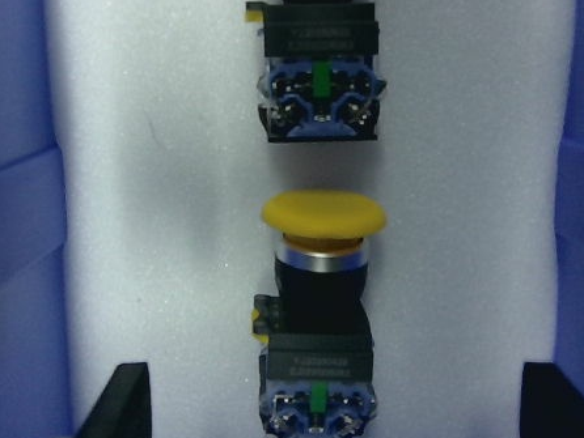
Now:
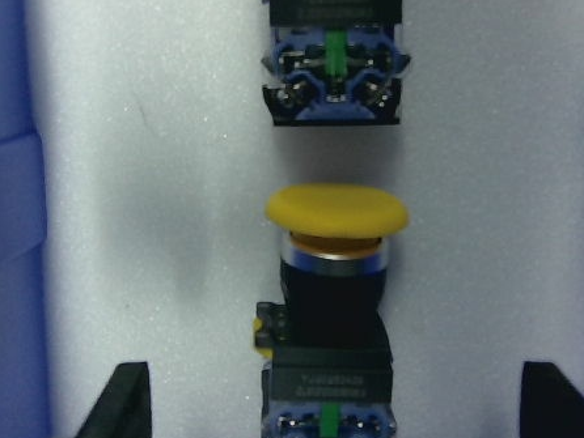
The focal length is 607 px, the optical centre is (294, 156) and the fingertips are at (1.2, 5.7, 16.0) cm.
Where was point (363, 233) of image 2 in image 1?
[346, 234]
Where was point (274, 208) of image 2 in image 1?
[268, 212]
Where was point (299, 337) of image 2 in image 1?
[291, 326]
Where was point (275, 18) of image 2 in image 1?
[269, 50]
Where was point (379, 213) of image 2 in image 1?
[360, 216]
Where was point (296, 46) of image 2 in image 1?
[287, 73]
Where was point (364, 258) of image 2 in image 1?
[348, 255]
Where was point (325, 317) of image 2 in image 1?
[314, 307]
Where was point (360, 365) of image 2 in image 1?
[345, 349]
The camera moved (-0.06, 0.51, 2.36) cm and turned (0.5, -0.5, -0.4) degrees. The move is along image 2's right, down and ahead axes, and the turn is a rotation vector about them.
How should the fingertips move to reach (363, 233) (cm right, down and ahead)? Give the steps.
Same point in image 1: (346, 234)
Lens distortion: small, but the parallax is too slight for a reliable depth
Depth by eye: about 15.5 cm
Right of the camera = (x - centre x) * depth / focal length = (363 - 294) * 15.5 / 607 = 1.8 cm
Down from the camera = (y - centre y) * depth / focal length = (233 - 156) * 15.5 / 607 = 2.0 cm
Offset = (right, down, depth) - fingertips = (1.8, 2.0, 15.5) - (1.2, 5.7, 16.0) = (0.6, -3.7, -0.5) cm
Between the fingers? no
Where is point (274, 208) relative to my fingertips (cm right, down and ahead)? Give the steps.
Same point in image 1: (268, 212)
Lens distortion: small
Corrected for the turn = (268, 212) rotated by (-0.5, 0.5, 0.4) degrees = (273, 217)
Parallax in y = 217 - 208 = 9 px, too small to triangulate
Depth by eye: about 17.1 cm
Right of the camera = (x - centre x) * depth / focal length = (274 - 294) * 17.1 / 607 = -0.6 cm
Down from the camera = (y - centre y) * depth / focal length = (208 - 156) * 17.1 / 607 = 1.5 cm
Offset = (right, down, depth) - fingertips = (-0.6, 1.5, 17.1) - (1.2, 5.7, 16.0) = (-1.8, -4.2, 1.1) cm
Between the fingers? no
